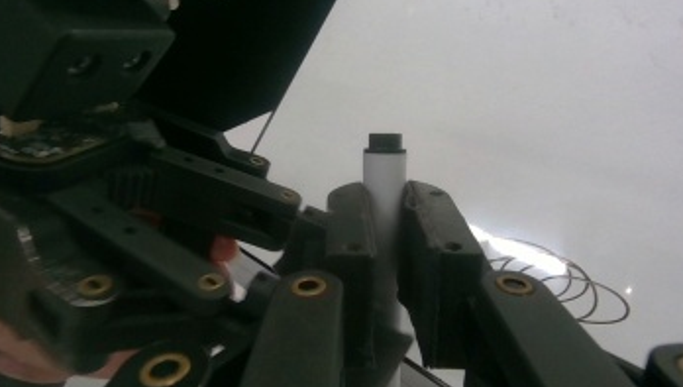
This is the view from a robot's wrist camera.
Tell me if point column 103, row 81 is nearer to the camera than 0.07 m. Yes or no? No.
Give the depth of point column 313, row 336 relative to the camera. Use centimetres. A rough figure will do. 6 cm.
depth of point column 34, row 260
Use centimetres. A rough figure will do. 9 cm.
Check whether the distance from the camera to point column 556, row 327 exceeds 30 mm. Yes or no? Yes.
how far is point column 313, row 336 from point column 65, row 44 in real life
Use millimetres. 100 mm.
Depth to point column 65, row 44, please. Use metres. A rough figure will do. 0.11 m.
